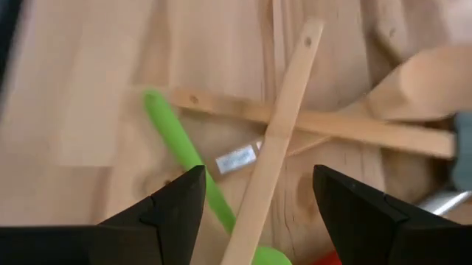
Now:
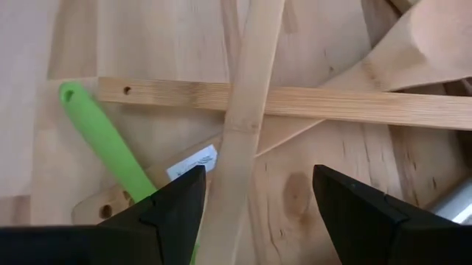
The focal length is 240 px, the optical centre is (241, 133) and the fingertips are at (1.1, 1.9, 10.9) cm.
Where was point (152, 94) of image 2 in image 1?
[212, 105]
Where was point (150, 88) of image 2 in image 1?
[211, 100]
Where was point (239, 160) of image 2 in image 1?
[274, 158]
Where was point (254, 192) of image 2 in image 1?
[276, 185]
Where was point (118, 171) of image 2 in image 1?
[180, 157]
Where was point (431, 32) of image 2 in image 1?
[415, 83]
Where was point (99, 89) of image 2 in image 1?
[173, 96]
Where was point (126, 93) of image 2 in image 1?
[193, 102]
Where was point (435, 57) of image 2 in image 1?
[417, 100]
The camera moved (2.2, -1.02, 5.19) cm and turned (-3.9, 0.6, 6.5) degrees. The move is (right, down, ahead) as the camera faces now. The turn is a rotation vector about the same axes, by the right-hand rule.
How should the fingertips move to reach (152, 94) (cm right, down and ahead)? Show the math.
Match in image 1: (212, 105)
Lens distortion: small
Without the rotation = (212, 105) rotated by (3.9, -0.6, -6.5) degrees = (205, 92)
Parallax in x = 205 − 152 = 53 px
Pixels from centre = 205 − 241 = -36 px
Depth = (focal length × move right − pixels from centre × move ahead) ÷ parallax = (240 × 2.2 − (-36) × 5.19) ÷ 53 = (528 − (-186.84)) ÷ 53 = 714.84 ÷ 53 = 13.5 cm
Right of the camera = (x − centre x) × depth ÷ focal length = (152 − 241) × 13.5 ÷ 240 = -5.0 cm
Down from the camera = (y − centre y) × depth ÷ focal length = (94 − 133) × 13.5 ÷ 240 = -2.2 cm
Offset = (right, down, depth) − fingertips = (-5.0, -2.2, 13.5) − (1.1, 1.9, 10.9) = (-6.1, -4.1, 2.6) cm
Between the fingers? no
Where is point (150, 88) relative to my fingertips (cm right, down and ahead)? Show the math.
Match in image 1: (211, 100)
Lens distortion: small
Without the rotation = (211, 100) rotated by (3.9, -0.6, -6.5) degrees = (204, 87)
Parallax in x = 204 − 150 = 54 px
Pixels from centre = 204 − 241 = -37 px
Depth = (focal length × move right − pixels from centre × move ahead) ÷ parallax = (240 × 2.2 − (-37) × 5.19) ÷ 54 = (528 − (-192.03)) ÷ 54 = 720.03 ÷ 54 = 13.3 cm
Right of the camera = (x − centre x) × depth ÷ focal length = (150 − 241) × 13.3 ÷ 240 = -5.0 cm
Down from the camera = (y − centre y) × depth ÷ focal length = (88 − 133) × 13.3 ÷ 240 = -2.5 cm
Offset = (right, down, depth) − fingertips = (-5.0, -2.5, 13.3) − (1.1, 1.9, 10.9) = (-6.1, -4.4, 2.4) cm
Between the fingers? no
